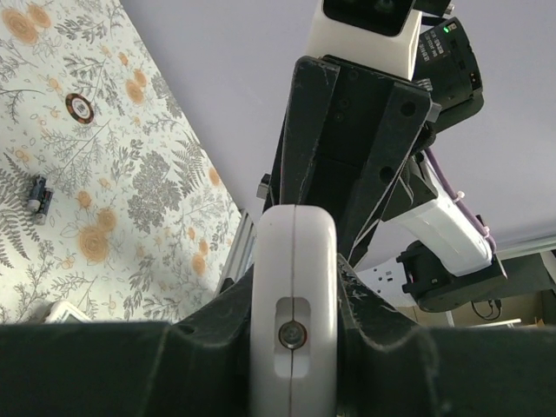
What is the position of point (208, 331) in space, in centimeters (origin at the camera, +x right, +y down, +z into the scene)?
(-1.3, 2.3, 7.2)

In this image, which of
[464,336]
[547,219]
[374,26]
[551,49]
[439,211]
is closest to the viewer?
[464,336]

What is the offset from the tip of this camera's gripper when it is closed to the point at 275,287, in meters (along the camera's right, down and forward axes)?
(-0.011, -0.005, -0.074)

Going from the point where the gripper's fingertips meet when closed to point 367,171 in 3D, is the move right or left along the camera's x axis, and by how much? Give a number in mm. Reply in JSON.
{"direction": "right", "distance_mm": 34}

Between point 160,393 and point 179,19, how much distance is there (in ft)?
2.468

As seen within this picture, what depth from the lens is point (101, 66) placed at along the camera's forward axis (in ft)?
1.866

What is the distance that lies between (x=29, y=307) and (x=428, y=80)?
41.1 cm

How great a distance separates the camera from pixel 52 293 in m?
0.403

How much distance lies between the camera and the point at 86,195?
47.9 cm

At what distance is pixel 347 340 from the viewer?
0.075m

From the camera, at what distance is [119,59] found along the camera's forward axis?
614 mm

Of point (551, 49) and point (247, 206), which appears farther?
point (247, 206)

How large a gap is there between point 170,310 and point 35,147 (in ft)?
0.912

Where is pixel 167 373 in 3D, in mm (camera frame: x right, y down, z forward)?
(-12, 19, 43)

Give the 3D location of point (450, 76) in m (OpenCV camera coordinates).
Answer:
(0.119, -0.091, 0.247)

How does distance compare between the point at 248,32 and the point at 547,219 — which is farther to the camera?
the point at 547,219

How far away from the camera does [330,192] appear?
0.189m

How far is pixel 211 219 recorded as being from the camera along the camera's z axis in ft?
2.455

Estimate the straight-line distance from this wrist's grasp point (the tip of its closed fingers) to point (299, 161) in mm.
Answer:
56

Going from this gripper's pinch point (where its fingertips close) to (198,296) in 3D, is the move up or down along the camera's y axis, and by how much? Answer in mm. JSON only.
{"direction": "down", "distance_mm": 128}

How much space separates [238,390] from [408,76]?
0.170 metres

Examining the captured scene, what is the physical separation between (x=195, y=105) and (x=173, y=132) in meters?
0.099

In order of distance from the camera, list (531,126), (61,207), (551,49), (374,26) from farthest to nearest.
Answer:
(531,126), (551,49), (61,207), (374,26)

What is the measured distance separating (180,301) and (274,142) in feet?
1.249

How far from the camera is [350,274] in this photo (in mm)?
112

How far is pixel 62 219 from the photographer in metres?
0.439

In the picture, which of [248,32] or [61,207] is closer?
[61,207]
